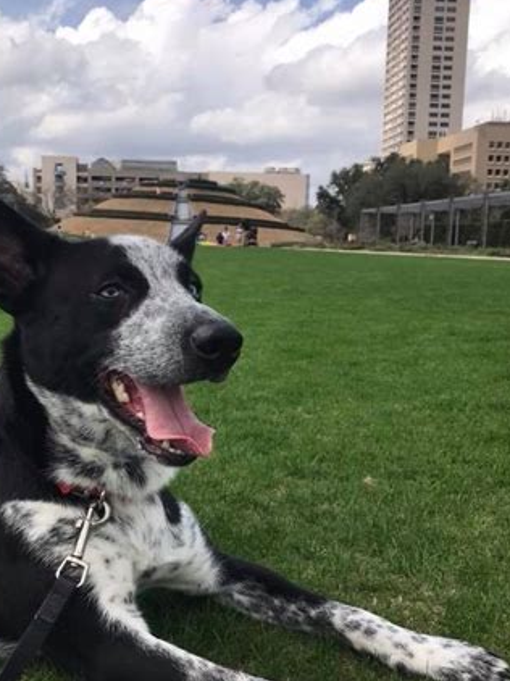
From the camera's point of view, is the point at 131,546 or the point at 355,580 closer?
the point at 131,546

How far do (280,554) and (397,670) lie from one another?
49.6 inches

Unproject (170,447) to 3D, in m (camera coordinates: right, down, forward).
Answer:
(-0.31, 0.39, 2.97)

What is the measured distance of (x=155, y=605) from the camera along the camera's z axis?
363 centimetres

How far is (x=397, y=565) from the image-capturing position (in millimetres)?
4219

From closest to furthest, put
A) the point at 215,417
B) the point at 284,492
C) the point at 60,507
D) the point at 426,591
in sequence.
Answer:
1. the point at 60,507
2. the point at 426,591
3. the point at 284,492
4. the point at 215,417

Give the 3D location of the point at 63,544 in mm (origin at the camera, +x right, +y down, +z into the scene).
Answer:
(-716, 763, 3049)

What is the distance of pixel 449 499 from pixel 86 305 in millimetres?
2969

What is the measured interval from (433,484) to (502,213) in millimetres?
73769

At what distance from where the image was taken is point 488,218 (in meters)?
74.1

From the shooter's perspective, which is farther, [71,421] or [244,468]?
[244,468]

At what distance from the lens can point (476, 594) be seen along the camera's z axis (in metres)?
3.86

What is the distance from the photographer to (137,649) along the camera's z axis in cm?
282

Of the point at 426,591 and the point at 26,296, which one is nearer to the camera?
the point at 26,296

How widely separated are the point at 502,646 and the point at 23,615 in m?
1.95

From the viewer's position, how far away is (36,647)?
2.56 metres

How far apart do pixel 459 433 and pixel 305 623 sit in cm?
372

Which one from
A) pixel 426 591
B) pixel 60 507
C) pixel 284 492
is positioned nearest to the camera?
pixel 60 507

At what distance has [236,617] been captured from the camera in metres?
3.58

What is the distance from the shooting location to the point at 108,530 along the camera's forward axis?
123 inches

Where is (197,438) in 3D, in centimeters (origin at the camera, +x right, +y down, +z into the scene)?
(-22, 37, 310)

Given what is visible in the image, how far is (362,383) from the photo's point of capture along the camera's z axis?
8.96 meters

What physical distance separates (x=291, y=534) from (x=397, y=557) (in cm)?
62
